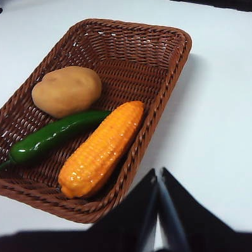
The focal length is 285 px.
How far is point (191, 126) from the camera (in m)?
0.397
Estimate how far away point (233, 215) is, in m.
0.315
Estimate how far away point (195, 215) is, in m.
0.088
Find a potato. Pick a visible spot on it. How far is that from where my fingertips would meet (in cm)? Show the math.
Where the fingertips would meet: pixel (161, 189), depth ~ 12.3 cm
Potato: pixel (66, 90), depth ~ 35.8 cm
Forward = object depth - fingertip depth = 35.8 - 12.3 = 23.5 cm
Right of the fingertips ~ -11.6 cm
Down from the fingertips ~ -6.8 cm
Straight-line distance = sqrt(forward**2 + right**2 + down**2) = sqrt(23.5**2 + (-11.6)**2 + (-6.8)**2) = 27.1 cm
